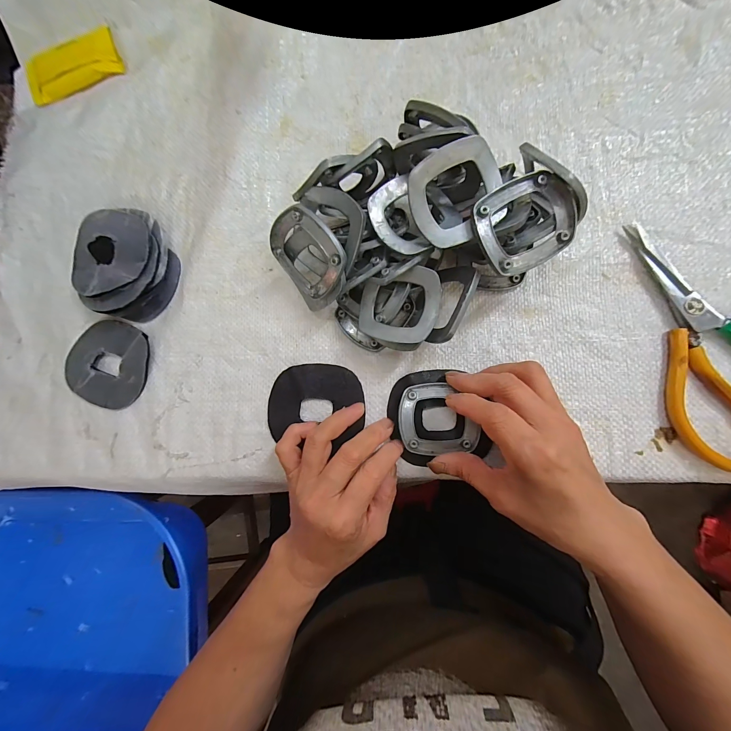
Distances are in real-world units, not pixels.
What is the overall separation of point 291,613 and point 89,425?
0.242 meters

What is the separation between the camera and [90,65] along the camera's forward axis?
31.5cm

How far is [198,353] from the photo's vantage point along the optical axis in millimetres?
279

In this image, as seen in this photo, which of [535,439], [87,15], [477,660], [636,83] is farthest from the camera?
[87,15]

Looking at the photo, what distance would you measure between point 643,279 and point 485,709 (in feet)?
1.028

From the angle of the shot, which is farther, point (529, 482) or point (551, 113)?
point (551, 113)

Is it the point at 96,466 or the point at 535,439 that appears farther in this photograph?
the point at 96,466

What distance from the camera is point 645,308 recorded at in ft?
0.784

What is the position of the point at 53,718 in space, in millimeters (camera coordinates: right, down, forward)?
(-536, 607, 528)

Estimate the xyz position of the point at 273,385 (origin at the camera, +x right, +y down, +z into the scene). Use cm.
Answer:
(-8.0, 1.7, 26.7)

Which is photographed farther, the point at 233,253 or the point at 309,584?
the point at 233,253

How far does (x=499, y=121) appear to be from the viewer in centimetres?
26.7

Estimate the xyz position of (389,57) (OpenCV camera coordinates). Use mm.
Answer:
(22, -283, 282)

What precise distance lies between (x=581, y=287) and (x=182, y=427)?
356 mm

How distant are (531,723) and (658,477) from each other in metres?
0.181

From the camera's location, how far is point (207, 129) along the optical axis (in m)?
0.295

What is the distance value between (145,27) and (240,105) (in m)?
0.166

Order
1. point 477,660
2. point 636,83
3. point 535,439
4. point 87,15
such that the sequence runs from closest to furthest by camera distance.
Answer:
point 535,439 < point 477,660 < point 636,83 < point 87,15

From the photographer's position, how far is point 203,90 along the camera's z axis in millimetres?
303

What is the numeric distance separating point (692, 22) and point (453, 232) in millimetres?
289

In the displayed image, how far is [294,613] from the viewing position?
23.0cm

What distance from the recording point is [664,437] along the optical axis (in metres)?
0.228

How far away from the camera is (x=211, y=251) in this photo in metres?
0.279
